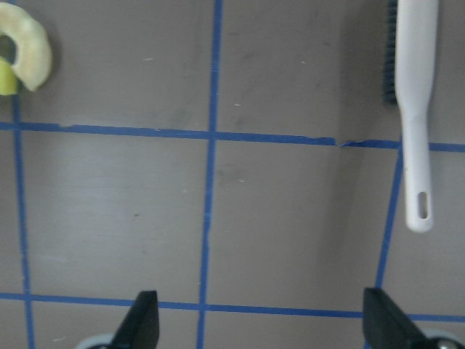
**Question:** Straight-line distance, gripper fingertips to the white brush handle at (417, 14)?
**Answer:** I estimate 32.7 centimetres.

